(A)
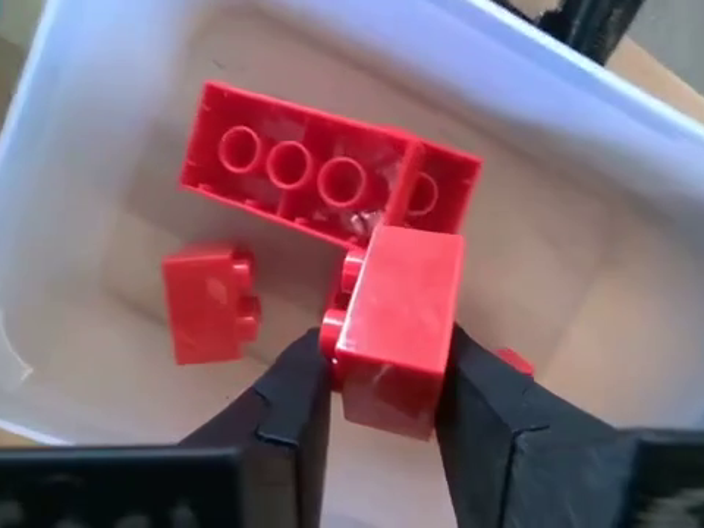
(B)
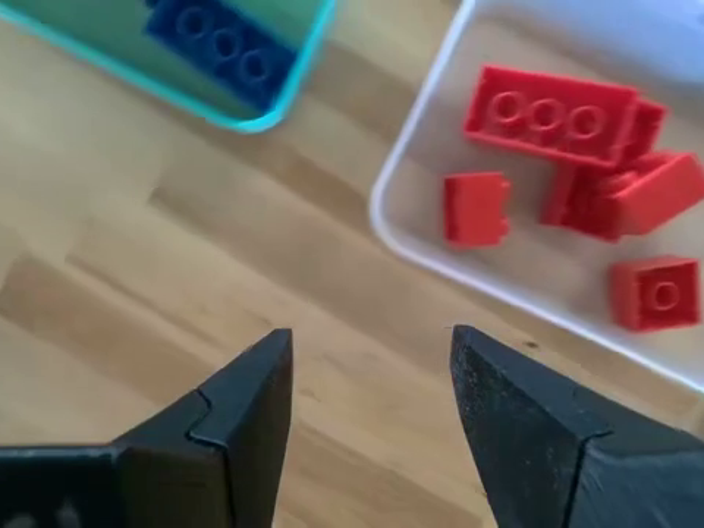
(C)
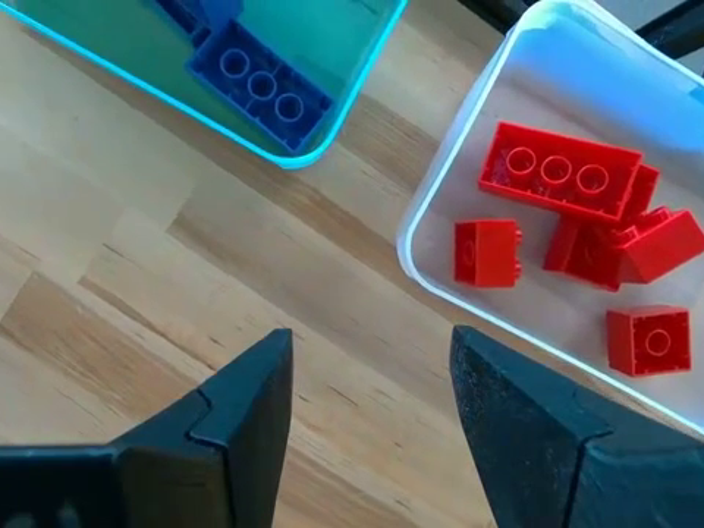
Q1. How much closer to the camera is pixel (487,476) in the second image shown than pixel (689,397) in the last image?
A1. 191 millimeters

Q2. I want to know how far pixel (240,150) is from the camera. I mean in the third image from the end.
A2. 138 millimeters

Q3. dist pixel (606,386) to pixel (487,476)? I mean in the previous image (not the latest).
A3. 212 millimeters

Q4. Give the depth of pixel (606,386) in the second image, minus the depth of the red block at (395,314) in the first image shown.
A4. 177 millimeters

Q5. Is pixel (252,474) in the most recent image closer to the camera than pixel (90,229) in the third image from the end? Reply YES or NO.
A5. YES

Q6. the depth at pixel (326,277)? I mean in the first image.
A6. 176 millimeters

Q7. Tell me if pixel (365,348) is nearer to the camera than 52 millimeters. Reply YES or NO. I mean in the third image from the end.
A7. NO

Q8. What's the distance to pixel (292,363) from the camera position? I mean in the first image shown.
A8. 85 millimeters

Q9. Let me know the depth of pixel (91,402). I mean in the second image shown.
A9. 251 millimeters

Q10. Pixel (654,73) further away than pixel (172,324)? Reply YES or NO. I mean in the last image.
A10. NO

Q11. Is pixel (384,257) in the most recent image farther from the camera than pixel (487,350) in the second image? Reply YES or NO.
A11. YES

